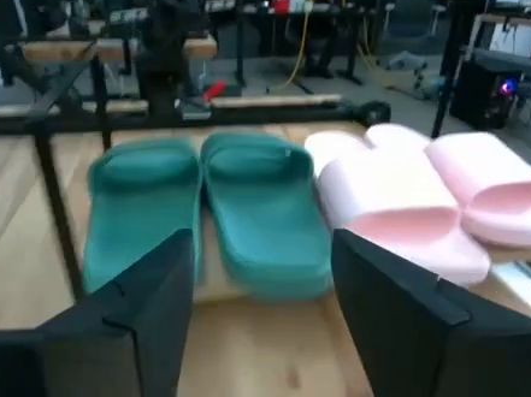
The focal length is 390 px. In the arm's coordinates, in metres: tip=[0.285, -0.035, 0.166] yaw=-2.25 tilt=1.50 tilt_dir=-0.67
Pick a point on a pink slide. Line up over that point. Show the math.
Pink slide: at (514, 217)
Going straight down, the gripper lands: below the picture
Offset right in the picture ≈ 0.222 m
Offset up in the picture ≈ 0.190 m
Picture right, in the arm's axes = (cos(yaw), sin(yaw)) = (cos(-2.25), sin(-2.25)) = (-0.628, -0.778)
Picture up, in the arm's axes = (-sin(yaw), cos(yaw)) = (0.778, -0.628)
Move = offset right · picture right + offset up · picture up = 0.222 · (-0.628, -0.778) + 0.190 · (0.778, -0.628) = (0.008, -0.292) m
Goal = tip + move = (0.285, -0.035) + (0.008, -0.292) = (0.293, -0.327) m
Length of the move = √(0.008² + (-0.292)²) = 0.292 m
Lined up already (within 0.02 m)? 0.292 ≥ 0.02, so no
